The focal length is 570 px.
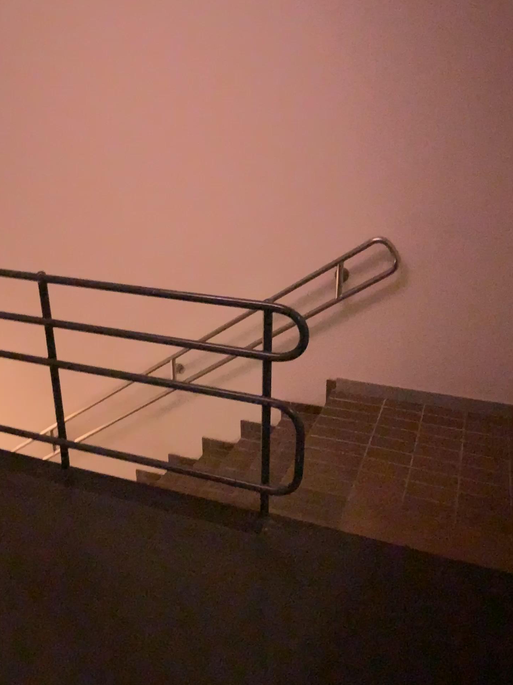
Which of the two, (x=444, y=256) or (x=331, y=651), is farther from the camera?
(x=444, y=256)

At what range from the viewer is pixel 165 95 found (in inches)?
118

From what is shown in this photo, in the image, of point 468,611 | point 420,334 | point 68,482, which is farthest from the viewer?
point 420,334

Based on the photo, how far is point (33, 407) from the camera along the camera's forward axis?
4.11 m

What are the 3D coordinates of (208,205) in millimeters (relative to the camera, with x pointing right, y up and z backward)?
(-268, 757, -3156)

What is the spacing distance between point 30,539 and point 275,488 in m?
0.93

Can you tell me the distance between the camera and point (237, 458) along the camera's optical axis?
329cm

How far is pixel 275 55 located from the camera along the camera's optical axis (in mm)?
2741

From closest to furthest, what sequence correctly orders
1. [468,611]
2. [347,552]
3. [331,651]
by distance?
[331,651] → [468,611] → [347,552]

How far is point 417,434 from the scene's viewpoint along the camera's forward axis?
2.84 meters

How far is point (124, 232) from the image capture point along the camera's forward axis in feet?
11.2

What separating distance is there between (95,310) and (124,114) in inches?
46.1

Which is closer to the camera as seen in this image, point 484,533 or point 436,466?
point 484,533

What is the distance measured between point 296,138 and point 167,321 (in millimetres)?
1371

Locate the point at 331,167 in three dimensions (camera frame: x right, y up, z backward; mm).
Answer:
(375, 868, -2838)

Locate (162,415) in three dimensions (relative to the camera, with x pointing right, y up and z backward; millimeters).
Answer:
(-630, -488, -3839)

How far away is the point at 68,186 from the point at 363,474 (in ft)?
7.83

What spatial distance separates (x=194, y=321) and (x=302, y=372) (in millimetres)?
739

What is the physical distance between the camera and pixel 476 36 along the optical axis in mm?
2421

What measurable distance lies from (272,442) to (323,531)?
410 mm

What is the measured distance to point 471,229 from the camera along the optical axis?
271 centimetres

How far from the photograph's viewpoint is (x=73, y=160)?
132 inches

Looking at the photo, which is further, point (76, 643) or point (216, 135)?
point (216, 135)
